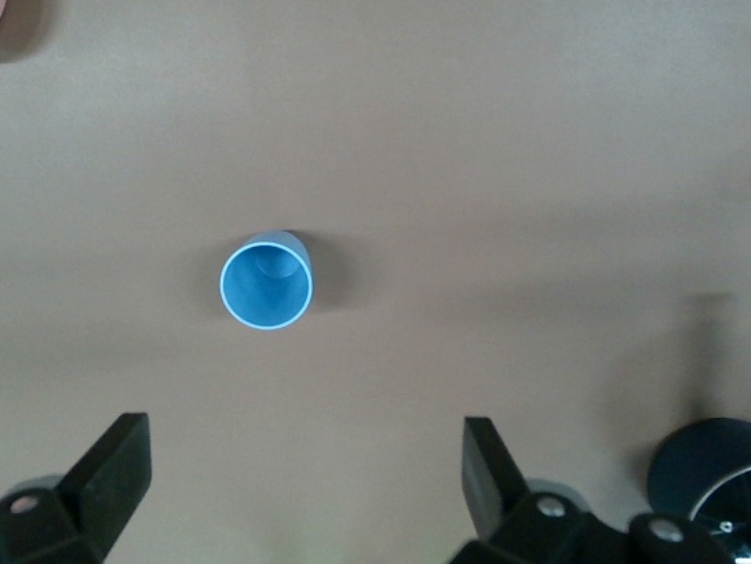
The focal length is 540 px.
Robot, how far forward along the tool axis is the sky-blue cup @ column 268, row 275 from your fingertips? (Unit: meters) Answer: ~0.389 m
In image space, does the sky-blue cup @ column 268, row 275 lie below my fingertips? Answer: no
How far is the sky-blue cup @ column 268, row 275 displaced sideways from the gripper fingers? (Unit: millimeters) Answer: 67 mm to the left
